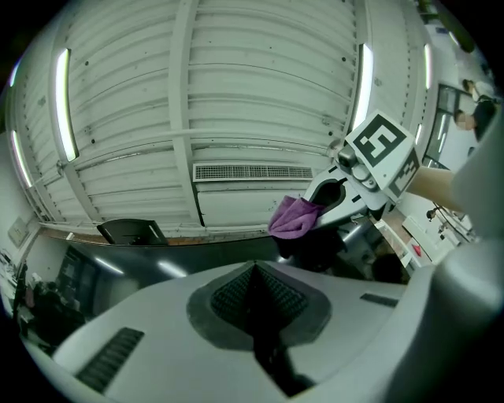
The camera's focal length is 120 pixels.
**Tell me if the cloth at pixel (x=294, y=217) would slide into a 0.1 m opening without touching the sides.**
Yes.

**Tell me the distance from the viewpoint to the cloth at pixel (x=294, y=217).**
Roughly 6.8 in.

